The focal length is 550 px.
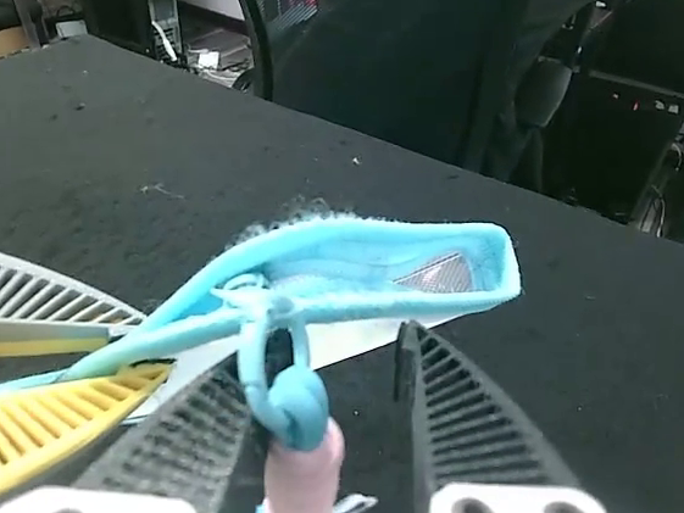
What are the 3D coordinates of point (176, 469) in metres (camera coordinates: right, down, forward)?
(-0.026, 0.033, 0.087)

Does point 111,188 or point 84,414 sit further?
point 111,188

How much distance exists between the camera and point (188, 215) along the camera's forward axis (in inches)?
16.08

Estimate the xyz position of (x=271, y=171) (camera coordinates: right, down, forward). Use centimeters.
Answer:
(-5.8, -7.0, 45.1)

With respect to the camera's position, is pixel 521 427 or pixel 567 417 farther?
pixel 567 417

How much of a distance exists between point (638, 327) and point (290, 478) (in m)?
0.308

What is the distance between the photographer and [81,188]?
426 millimetres

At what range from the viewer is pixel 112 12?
5.709 ft

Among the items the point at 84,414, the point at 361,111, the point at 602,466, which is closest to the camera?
the point at 84,414

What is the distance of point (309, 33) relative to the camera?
27.97 inches

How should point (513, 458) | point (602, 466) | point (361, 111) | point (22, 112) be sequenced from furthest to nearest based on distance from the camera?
point (361, 111) → point (22, 112) → point (602, 466) → point (513, 458)

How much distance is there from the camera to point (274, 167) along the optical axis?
455 millimetres

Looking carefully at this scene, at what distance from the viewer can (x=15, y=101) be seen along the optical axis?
1.678 feet

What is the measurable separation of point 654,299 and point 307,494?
33.0cm

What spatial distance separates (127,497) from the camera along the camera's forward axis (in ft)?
0.253

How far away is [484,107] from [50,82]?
48.2cm

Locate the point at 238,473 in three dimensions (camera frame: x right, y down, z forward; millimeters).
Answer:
(-17, 35, 91)

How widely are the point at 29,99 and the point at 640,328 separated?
544 mm

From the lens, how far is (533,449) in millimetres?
91

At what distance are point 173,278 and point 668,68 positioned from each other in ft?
4.221

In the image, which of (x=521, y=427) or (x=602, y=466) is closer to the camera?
(x=521, y=427)

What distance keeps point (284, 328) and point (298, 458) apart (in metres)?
0.029

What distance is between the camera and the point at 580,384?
12.64 inches
